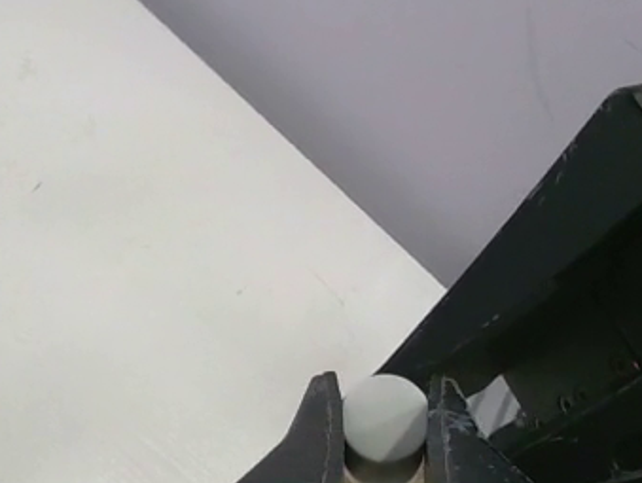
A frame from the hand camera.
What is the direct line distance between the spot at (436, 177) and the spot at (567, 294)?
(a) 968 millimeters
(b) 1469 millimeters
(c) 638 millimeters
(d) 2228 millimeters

(c)

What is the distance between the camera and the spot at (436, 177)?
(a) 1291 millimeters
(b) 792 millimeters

(b)

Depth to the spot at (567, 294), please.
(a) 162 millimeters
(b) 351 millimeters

(a)

